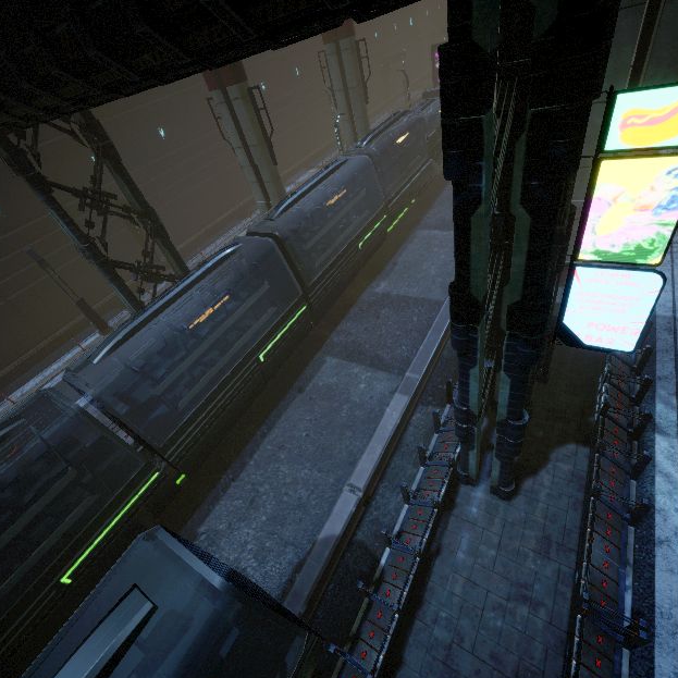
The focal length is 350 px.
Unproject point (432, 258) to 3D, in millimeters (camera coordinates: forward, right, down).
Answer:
(20152, 5432, -4658)

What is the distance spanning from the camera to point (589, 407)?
10.4 m

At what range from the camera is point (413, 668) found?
289 inches

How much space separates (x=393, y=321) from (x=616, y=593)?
473 inches

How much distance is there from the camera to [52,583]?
890cm

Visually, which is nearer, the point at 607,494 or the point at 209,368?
the point at 607,494

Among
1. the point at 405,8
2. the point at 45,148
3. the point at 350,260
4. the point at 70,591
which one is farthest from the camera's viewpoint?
the point at 405,8

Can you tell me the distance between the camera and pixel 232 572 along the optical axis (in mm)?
7056

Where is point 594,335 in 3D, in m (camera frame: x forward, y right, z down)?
(4.83, 3.56, -0.04)

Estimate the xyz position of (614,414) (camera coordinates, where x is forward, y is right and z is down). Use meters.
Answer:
(9.54, 7.57, 2.06)

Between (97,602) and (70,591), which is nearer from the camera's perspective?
(70,591)

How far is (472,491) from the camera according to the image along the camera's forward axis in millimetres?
9547

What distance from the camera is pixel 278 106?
112 ft

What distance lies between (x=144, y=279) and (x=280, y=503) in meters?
10.0

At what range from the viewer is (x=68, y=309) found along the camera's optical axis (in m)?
23.2

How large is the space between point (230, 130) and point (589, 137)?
615 inches

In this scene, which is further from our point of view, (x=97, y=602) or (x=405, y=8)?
(x=405, y=8)

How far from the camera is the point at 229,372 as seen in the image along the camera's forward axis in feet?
40.7

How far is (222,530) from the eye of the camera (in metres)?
11.6

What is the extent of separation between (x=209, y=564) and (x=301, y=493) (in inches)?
259

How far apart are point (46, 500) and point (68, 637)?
5.33 metres

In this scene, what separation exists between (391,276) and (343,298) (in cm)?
304

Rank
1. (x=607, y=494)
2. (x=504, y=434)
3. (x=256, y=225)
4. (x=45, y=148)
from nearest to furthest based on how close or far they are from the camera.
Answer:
(x=504, y=434) → (x=607, y=494) → (x=45, y=148) → (x=256, y=225)
